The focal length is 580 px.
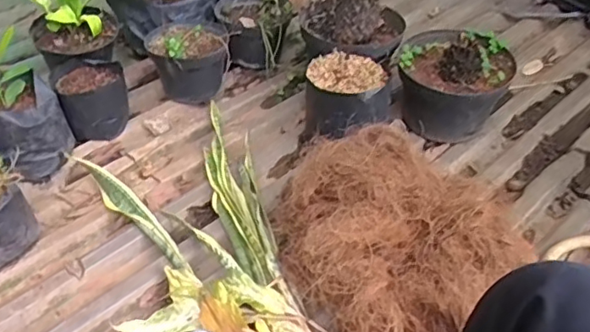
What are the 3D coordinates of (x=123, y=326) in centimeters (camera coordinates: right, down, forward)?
(-24.2, 22.6, 81.0)

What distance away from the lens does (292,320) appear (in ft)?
2.623

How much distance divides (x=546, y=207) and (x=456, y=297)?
39.7 centimetres

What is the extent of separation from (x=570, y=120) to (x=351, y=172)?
0.639 m

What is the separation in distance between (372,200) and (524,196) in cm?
39.0

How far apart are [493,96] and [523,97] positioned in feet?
0.806

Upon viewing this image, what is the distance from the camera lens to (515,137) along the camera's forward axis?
3.893 feet

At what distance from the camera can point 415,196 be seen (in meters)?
0.853

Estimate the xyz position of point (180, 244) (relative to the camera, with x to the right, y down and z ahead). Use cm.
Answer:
(-18.7, 12.8, 94.0)

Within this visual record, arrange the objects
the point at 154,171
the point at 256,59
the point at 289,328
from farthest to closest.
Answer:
the point at 256,59 > the point at 154,171 > the point at 289,328

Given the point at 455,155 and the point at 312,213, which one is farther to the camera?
the point at 455,155

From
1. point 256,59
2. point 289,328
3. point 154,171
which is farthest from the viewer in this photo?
point 256,59

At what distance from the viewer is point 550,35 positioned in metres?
1.451

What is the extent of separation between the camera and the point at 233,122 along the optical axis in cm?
115.6

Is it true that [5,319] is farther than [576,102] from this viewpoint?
No

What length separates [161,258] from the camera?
892mm

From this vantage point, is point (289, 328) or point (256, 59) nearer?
point (289, 328)

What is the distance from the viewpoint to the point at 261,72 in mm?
1265

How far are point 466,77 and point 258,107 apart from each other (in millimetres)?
415

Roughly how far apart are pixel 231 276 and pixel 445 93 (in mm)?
505

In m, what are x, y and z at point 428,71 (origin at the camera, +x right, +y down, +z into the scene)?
(0.251, -0.178, 1.098)

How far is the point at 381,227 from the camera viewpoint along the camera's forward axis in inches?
32.04

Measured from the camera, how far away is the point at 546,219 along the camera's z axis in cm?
102.5
